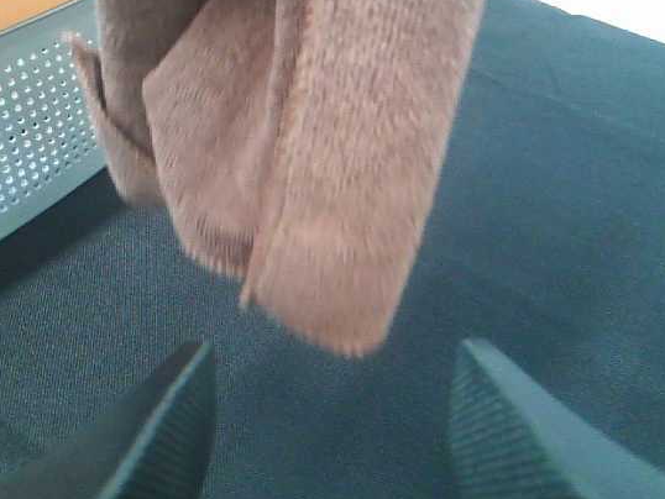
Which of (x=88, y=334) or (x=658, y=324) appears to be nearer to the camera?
(x=88, y=334)

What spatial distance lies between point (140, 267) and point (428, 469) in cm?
26.2

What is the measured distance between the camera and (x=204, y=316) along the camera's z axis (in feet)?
1.515

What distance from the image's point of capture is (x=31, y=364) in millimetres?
419

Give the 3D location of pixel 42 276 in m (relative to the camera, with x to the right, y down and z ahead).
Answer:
(-0.218, 0.020, 0.471)

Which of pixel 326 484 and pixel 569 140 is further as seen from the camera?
pixel 569 140

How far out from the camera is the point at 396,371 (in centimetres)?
44.9

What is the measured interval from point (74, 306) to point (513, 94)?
562 millimetres

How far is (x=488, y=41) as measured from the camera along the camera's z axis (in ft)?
2.816

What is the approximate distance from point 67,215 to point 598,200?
50.2 cm

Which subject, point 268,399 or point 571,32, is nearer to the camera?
point 268,399

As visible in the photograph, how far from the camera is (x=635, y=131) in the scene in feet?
2.399

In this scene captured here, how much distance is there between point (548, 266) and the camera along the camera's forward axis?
0.550 meters

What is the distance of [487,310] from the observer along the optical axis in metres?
0.503

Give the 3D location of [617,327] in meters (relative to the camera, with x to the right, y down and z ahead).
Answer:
(0.231, 0.063, 0.508)

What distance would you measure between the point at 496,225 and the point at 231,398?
0.300 m

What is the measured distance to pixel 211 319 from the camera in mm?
461
